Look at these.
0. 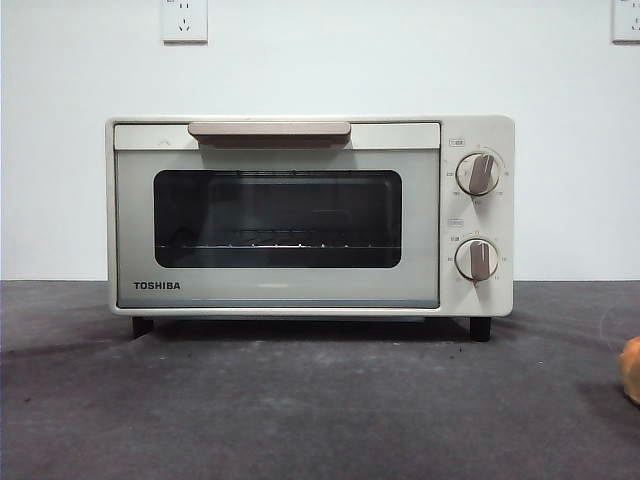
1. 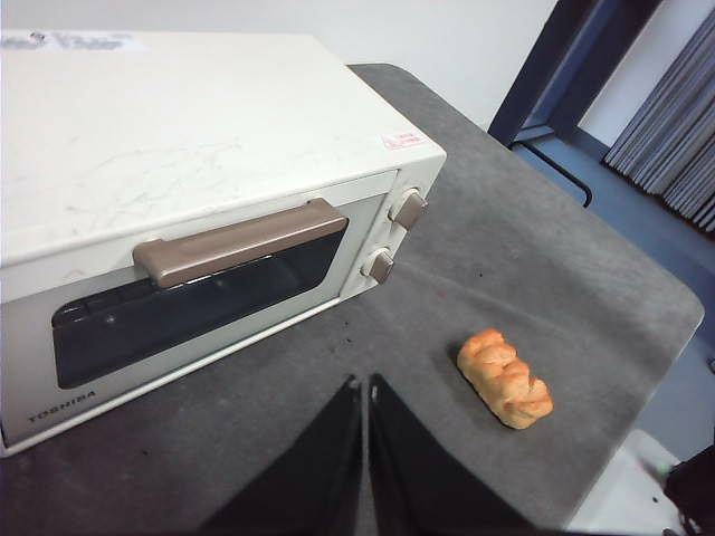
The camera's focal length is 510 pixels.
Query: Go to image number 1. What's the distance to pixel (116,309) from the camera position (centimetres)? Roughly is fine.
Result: 30 cm.
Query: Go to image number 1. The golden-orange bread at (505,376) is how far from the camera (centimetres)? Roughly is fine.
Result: 51 cm.
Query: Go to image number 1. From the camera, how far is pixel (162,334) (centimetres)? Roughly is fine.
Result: 36 cm.
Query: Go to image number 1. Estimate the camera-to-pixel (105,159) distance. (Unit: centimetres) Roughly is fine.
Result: 28 cm.
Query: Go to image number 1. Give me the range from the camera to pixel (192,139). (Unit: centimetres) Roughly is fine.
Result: 32 cm.
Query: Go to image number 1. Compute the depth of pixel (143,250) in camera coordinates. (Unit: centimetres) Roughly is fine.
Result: 27 cm.
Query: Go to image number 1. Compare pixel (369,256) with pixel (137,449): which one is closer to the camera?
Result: Pixel (137,449).
